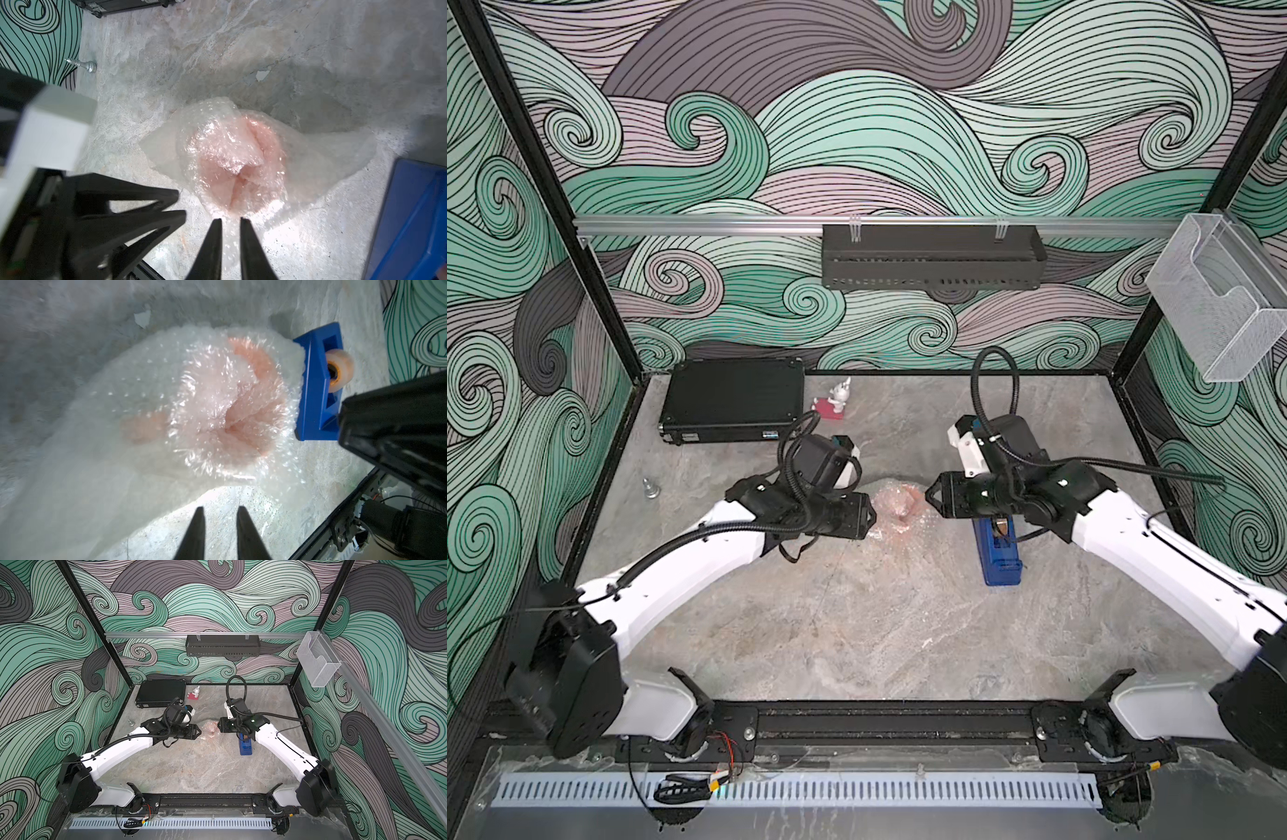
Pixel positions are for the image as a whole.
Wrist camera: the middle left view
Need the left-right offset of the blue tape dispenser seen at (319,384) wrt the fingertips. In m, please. Best guess: 0.132 m right.
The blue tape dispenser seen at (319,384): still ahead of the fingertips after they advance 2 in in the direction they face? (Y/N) Y.
